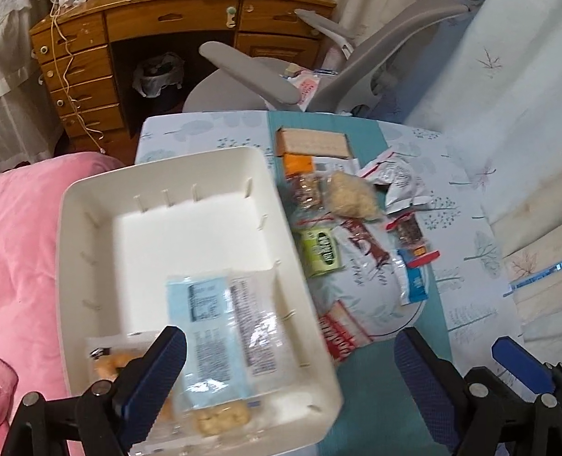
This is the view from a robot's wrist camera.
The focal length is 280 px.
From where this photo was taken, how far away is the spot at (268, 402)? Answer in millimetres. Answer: 267
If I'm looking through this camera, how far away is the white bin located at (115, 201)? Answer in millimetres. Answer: 312
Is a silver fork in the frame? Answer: No.
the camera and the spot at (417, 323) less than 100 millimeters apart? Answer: No.
